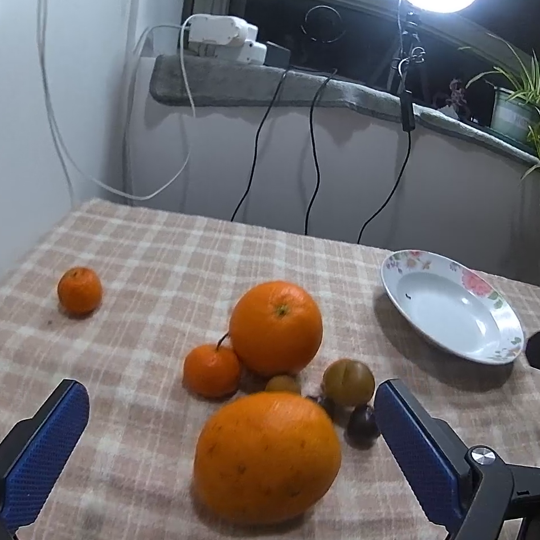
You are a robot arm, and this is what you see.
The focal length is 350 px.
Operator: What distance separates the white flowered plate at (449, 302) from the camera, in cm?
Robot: The camera is 34.6cm from the white flowered plate at (449, 302).
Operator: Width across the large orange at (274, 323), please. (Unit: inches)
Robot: Somewhere near 2.4in.
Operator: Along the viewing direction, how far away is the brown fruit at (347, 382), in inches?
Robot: Roughly 8.2in from the viewpoint.
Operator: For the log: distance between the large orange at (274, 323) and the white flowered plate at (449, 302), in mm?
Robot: It's about 261mm.
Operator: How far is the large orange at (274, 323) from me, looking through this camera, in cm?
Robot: 20.8cm, roughly.
